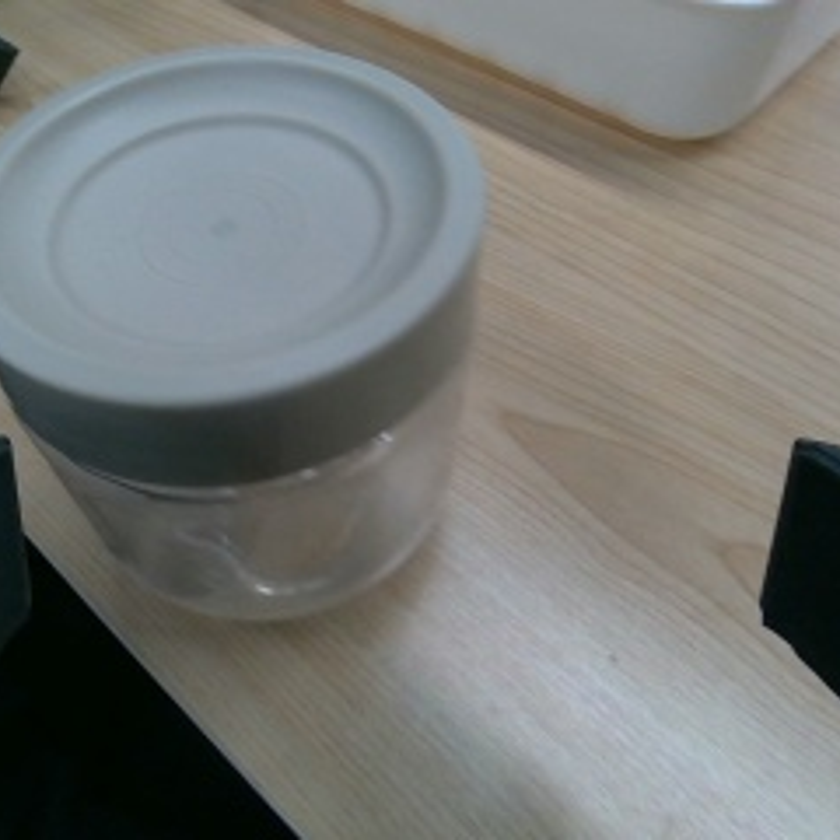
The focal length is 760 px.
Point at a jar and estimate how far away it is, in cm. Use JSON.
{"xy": [222, 334], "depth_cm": 10.4}
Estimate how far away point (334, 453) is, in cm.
10.3
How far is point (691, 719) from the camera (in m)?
0.146
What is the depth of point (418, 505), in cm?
14.3
